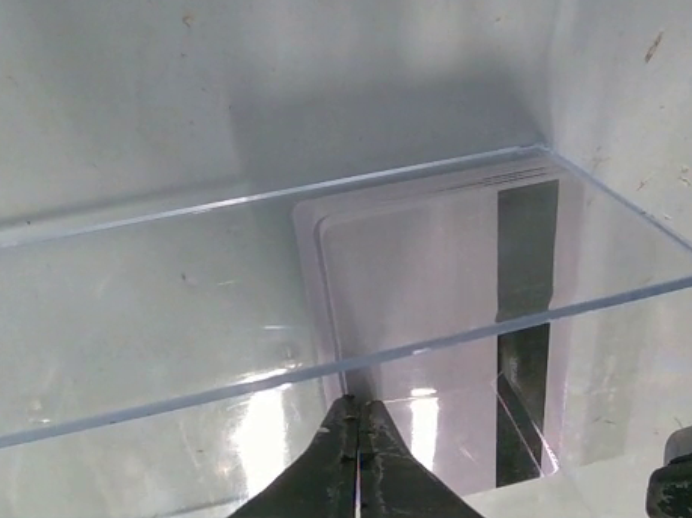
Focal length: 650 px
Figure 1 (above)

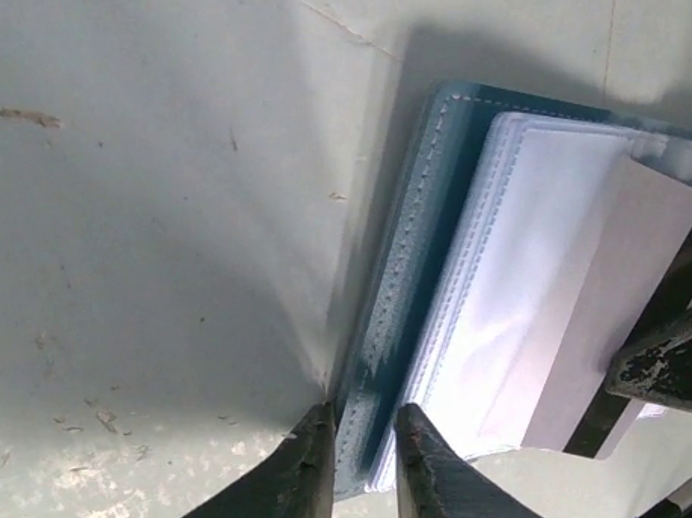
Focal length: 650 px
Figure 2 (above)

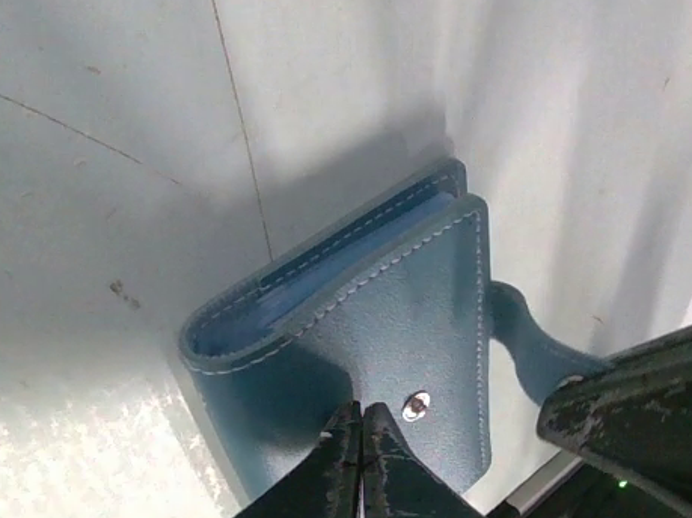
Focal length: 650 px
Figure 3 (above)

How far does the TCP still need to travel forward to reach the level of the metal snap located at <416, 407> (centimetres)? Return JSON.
{"value_cm": 1.1}
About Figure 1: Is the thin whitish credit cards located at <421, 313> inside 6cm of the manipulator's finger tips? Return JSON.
{"value": true}
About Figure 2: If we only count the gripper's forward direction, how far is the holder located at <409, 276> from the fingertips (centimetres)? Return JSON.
{"value_cm": 1.8}
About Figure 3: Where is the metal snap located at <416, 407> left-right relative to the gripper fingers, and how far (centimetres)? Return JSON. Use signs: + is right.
{"right_cm": 1.4}
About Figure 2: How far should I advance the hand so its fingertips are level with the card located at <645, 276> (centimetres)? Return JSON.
{"value_cm": 4.7}
